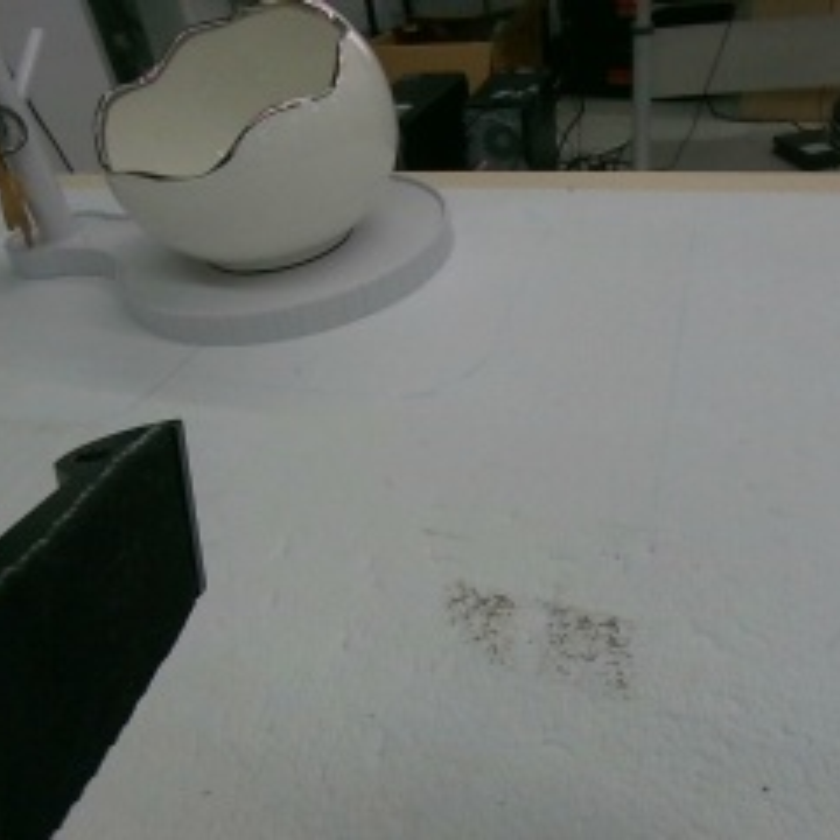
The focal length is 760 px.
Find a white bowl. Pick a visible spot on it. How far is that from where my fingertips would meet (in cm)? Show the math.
Where the fingertips would meet: pixel (532, 463), depth ≈ 11.2 cm
White bowl: pixel (246, 134), depth ≈ 29.2 cm
Ahead = object depth - fingertip depth = 29.2 - 11.2 = 18.0 cm
Right of the fingertips ≈ -9.5 cm
Down from the fingertips ≈ -11.6 cm
Straight-line distance = √(ahead² + right² + down²) = √(18.0² + (-9.5)² + (-11.6)²) = 23.4 cm
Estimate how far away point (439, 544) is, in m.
0.225
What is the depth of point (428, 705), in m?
0.184
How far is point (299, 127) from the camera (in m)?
0.300
